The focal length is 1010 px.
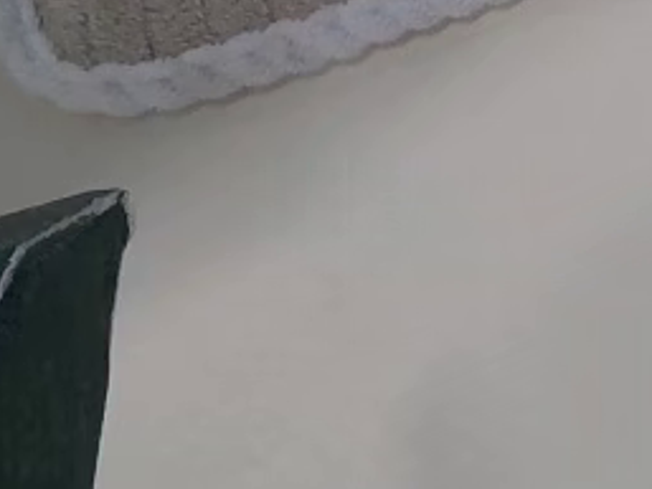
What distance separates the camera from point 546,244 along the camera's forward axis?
0.20 m

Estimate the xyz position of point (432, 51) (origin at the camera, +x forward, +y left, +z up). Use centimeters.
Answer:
(20.0, -2.2, 3.9)

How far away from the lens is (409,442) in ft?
0.61

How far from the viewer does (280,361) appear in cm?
18.7

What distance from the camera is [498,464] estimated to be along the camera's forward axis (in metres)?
0.18

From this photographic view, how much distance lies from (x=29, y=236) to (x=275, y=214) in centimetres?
11.4

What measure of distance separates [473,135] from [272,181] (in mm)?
41

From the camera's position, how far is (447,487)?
0.18 metres

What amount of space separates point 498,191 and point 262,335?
5.3 centimetres

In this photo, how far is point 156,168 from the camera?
0.19 meters

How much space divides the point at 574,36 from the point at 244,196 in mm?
76

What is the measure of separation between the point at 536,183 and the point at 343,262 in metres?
0.04

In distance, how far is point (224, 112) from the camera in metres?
0.19

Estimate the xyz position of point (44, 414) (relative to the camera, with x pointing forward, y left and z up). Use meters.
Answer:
(0.077, 0.020, -0.012)

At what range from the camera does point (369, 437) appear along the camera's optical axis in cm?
18.5

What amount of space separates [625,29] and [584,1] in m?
0.01

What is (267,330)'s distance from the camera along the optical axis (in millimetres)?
187

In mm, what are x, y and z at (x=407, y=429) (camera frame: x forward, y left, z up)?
(185, -15, -33)
